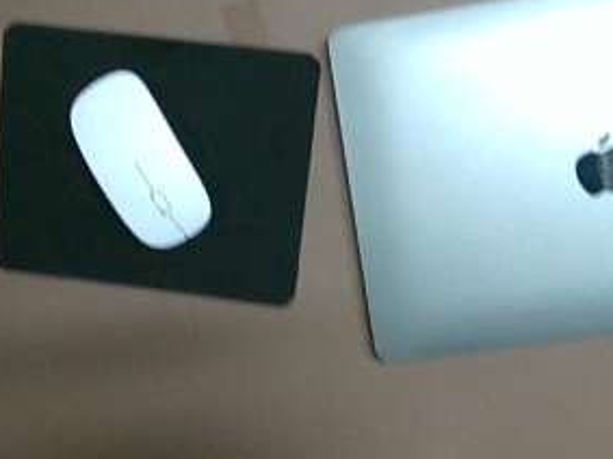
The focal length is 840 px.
By my estimate, the white mouse at (124,137) is 52 centimetres from the camera.
The physical width of the white mouse at (124,137) comes out to 5 centimetres.
Taking its longest dimension, the white mouse at (124,137) measures about 11 centimetres.
